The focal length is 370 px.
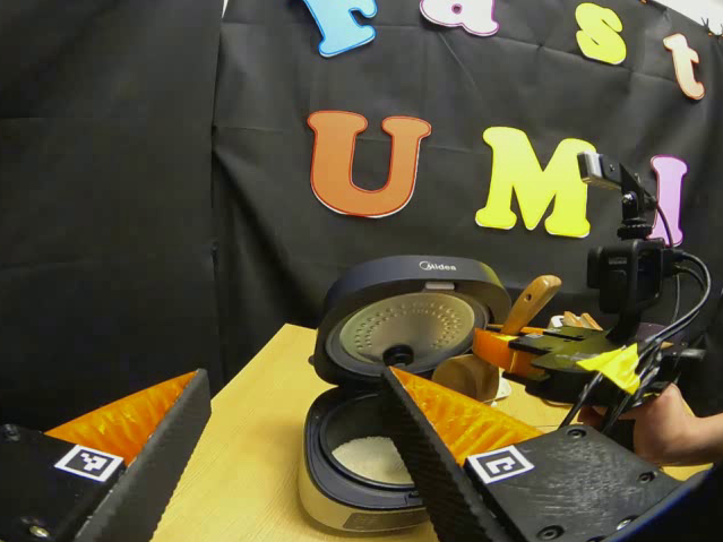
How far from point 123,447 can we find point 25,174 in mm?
681

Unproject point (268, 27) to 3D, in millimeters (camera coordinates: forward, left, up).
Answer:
(748, 231, 747)

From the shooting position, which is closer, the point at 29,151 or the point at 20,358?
the point at 29,151

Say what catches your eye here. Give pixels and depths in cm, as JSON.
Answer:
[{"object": "rice cooker", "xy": [358, 426], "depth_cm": 45.9}]

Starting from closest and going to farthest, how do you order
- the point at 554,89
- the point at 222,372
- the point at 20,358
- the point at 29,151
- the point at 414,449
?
1. the point at 414,449
2. the point at 29,151
3. the point at 20,358
4. the point at 554,89
5. the point at 222,372

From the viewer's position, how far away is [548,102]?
75.4cm

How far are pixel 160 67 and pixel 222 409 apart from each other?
0.831 meters

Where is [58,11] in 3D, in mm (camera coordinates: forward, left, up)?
(312, 559, 538)

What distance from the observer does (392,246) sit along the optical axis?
902 millimetres

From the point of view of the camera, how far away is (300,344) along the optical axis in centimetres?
80.2

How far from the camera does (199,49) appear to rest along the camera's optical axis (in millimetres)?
681

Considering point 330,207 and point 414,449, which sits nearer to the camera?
point 414,449

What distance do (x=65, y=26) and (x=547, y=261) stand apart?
4.196ft

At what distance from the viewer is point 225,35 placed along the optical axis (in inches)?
29.05

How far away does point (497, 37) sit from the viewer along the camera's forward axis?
71.4cm

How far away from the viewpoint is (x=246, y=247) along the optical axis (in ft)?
3.111

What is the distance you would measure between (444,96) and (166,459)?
937 mm

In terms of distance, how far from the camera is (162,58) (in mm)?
595
